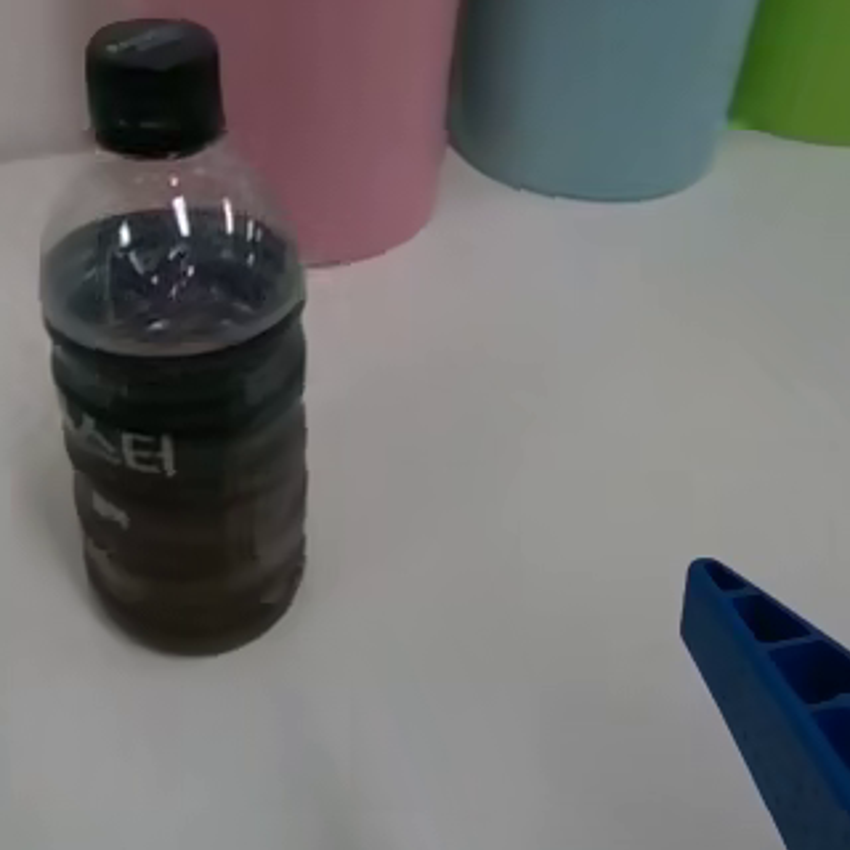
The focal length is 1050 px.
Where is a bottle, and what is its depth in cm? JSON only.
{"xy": [173, 314], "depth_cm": 24.6}
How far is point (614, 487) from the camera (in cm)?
36.6
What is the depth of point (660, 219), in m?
0.53
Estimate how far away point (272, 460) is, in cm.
28.2
